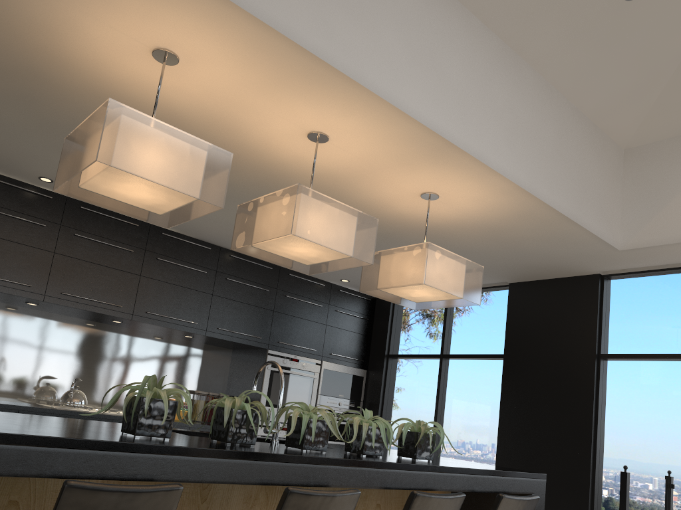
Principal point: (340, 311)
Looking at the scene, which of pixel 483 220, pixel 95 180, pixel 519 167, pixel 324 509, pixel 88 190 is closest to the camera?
pixel 324 509

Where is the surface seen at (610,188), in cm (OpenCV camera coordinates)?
(200, -91, 435)

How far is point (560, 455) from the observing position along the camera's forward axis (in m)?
4.93

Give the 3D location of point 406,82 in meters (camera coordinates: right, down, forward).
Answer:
(0.32, -1.13, 2.89)

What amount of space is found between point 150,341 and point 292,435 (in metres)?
3.60

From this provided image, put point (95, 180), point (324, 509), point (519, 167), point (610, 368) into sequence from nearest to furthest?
1. point (324, 509)
2. point (95, 180)
3. point (519, 167)
4. point (610, 368)

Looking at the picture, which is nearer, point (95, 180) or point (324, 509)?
point (324, 509)

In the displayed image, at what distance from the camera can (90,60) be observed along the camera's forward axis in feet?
9.09

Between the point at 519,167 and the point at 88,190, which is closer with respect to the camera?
the point at 88,190

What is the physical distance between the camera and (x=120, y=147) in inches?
87.4

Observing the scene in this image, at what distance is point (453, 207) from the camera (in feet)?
13.1

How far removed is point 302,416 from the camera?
2774 millimetres

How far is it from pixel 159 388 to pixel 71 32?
5.35 feet

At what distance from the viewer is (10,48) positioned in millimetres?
2757

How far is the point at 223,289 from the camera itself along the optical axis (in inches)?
223

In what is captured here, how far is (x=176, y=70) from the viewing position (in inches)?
109

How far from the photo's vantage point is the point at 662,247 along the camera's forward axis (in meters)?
4.23

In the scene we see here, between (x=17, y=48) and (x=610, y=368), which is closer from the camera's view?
(x=17, y=48)

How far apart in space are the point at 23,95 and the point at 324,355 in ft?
13.0

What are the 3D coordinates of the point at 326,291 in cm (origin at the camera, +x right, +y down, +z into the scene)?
(-16, -22, 653)

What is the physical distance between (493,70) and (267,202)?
159cm

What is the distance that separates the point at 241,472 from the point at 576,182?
308 cm

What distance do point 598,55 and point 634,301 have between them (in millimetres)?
2104
